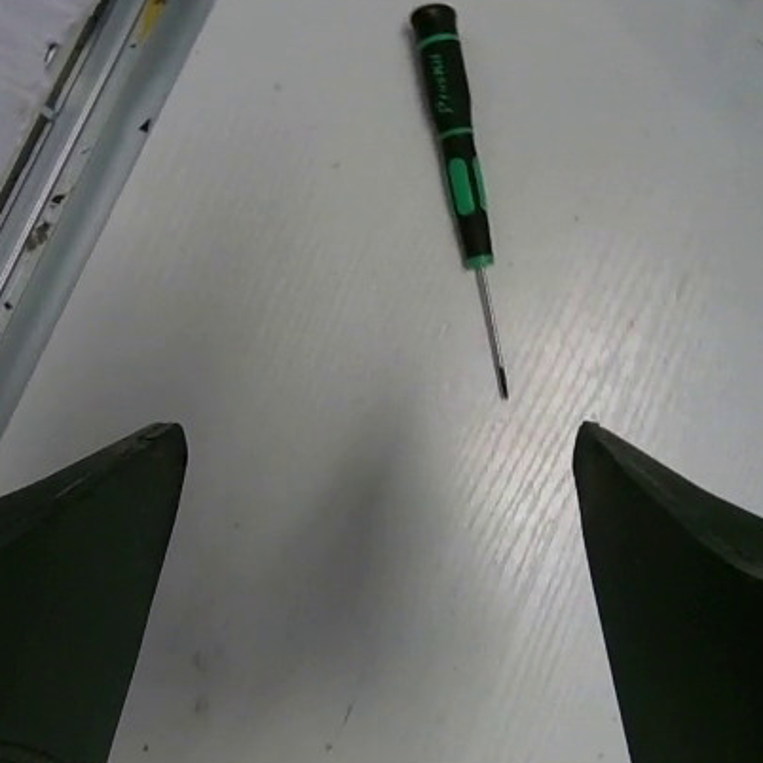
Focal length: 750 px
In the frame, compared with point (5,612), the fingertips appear higher.
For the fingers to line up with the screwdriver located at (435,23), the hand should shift 15 millimeters right.
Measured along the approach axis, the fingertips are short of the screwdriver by 187 millimeters.
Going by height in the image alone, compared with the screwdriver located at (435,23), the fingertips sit lower.
